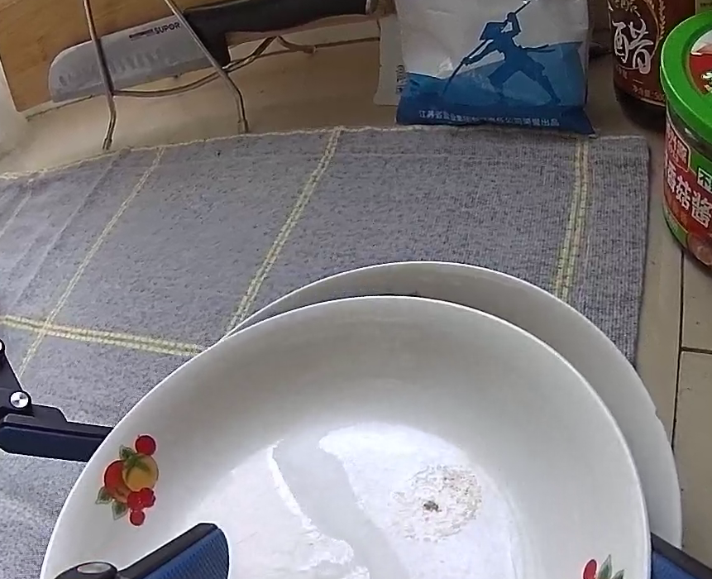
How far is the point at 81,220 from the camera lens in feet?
1.364

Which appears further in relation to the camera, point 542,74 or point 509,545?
point 542,74

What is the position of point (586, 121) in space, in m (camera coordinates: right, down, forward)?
(0.116, -0.090, 0.296)

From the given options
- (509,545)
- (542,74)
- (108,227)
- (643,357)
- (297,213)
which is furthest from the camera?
(108,227)

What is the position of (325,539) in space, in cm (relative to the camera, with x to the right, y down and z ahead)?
(-0.9, 6.5, 15.4)

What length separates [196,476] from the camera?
0.543ft

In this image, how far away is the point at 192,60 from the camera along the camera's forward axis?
0.404m

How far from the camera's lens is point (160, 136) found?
450 mm

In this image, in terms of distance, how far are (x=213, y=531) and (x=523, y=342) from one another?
8.0cm

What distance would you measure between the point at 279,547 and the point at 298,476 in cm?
2.0

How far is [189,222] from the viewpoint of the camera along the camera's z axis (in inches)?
14.23

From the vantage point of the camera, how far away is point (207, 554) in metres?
0.115

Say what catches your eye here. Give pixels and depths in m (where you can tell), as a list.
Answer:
- wire rack (194, 46)
- salt bag (491, 40): 0.298 m
- grey mat (284, 213): 0.334 m

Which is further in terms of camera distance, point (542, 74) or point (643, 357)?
point (542, 74)

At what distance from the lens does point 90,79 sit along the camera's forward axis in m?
0.444

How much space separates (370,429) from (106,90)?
40.1 centimetres

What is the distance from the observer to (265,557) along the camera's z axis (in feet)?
0.504

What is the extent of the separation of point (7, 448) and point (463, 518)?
16.5 centimetres
